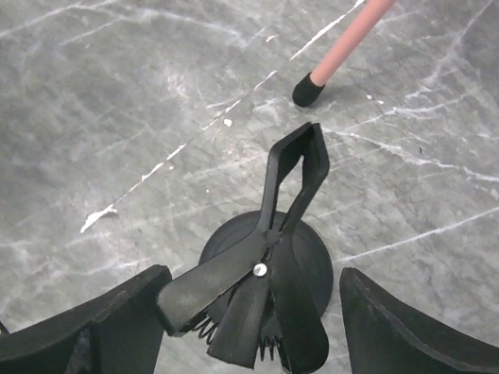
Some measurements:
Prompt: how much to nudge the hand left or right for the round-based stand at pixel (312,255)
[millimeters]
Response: 40 millimeters to the right, roughly.

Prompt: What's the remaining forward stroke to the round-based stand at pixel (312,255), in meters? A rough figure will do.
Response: Around 0.11 meters forward.

